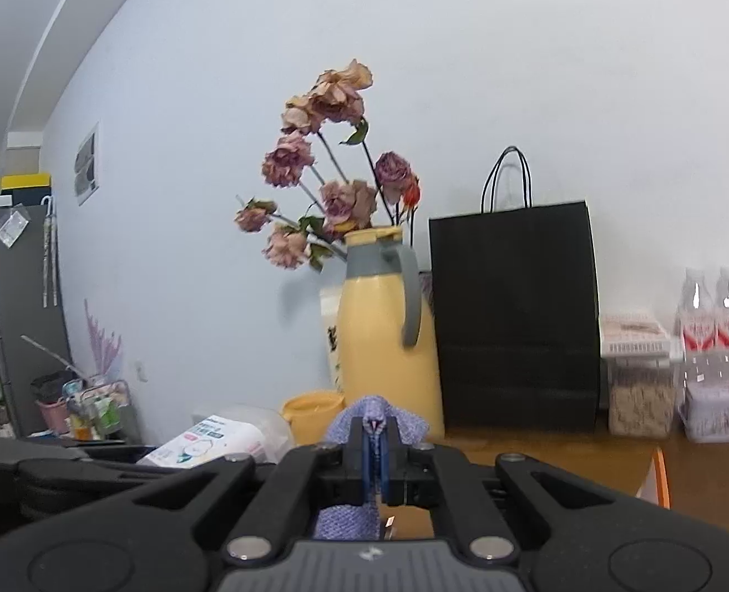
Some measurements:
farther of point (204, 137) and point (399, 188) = point (204, 137)
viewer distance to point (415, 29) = 701 millimeters
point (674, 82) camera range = 455 millimeters
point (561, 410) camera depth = 529 millimeters
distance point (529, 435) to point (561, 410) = 60 millimeters
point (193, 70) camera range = 1117 millimeters
